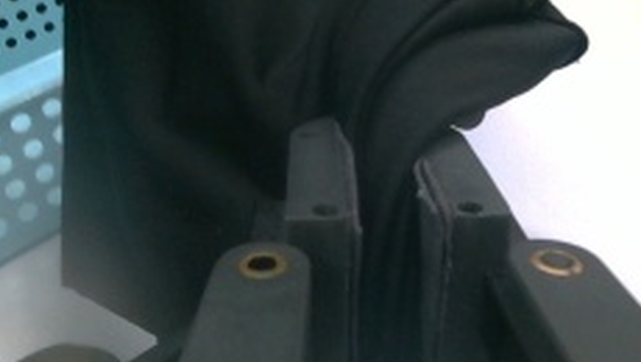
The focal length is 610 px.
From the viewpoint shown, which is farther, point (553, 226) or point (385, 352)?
point (553, 226)

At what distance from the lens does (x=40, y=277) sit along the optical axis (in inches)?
11.64

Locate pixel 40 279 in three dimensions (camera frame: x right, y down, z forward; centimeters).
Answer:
(-13.5, 4.7, 29.5)

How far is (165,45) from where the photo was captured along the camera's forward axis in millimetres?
140

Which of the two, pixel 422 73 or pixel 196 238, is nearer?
pixel 422 73

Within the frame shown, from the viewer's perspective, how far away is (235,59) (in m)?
0.128

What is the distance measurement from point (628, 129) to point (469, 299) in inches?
11.57

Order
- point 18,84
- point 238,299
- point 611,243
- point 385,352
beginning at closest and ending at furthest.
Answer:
point 238,299, point 385,352, point 611,243, point 18,84

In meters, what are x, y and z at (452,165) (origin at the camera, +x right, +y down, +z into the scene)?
(0.020, -0.002, 0.091)

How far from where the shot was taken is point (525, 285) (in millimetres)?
68

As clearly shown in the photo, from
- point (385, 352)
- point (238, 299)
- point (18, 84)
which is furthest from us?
point (18, 84)

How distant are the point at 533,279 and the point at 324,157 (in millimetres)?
38

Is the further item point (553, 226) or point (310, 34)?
point (553, 226)

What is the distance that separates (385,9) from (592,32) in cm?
34.6

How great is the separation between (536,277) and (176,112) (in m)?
0.096

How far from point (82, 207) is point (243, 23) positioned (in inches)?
2.76

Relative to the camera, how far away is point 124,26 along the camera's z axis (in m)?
0.144

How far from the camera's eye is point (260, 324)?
63 mm

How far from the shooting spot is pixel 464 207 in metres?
0.081

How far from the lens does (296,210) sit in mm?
81

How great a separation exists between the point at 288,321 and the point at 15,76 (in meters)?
0.442

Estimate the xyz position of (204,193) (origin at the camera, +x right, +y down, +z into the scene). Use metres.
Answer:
(-0.025, 0.003, 0.134)

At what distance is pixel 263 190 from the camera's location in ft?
0.438
